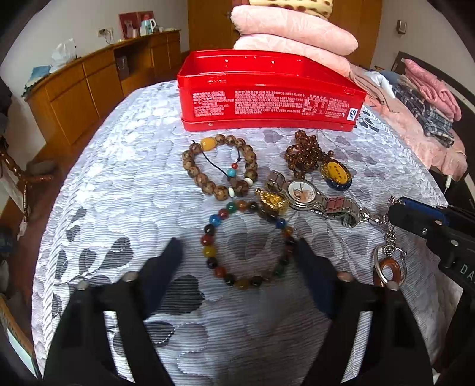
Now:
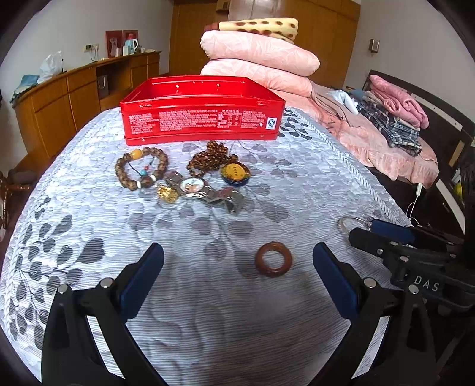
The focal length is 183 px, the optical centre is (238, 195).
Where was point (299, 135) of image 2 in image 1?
[368, 126]
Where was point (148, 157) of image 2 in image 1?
[223, 147]
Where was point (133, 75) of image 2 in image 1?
[153, 54]
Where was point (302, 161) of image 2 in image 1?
[382, 159]
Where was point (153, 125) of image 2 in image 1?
[225, 106]
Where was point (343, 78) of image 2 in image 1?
[371, 58]
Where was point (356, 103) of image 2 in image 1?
[391, 86]
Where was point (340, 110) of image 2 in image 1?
[381, 93]
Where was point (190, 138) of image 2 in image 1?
[268, 124]
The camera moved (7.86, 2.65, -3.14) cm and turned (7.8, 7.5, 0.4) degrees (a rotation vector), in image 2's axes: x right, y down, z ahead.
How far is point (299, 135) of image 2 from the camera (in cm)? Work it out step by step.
Match in image 1: (368, 126)
Lens distortion: too large to triangulate
Depth by eye: about 32.0 cm
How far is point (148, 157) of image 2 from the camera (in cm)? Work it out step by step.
Match in image 1: (223, 147)
Lens distortion: too large to triangulate
Depth by eye: about 21.6 cm
